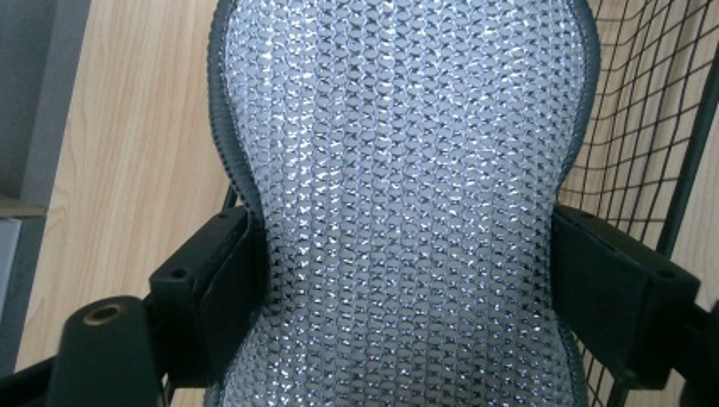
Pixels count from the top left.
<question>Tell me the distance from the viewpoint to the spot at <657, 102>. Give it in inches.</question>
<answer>7.4 inches</answer>
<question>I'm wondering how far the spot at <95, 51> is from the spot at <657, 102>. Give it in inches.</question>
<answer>15.5 inches</answer>
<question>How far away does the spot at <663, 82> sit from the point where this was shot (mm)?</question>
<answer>186 millimeters</answer>
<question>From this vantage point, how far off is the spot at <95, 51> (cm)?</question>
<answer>30.0 centimeters</answer>
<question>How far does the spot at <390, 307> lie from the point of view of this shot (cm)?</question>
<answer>8.0 centimeters</answer>
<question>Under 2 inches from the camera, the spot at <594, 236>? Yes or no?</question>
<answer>no</answer>
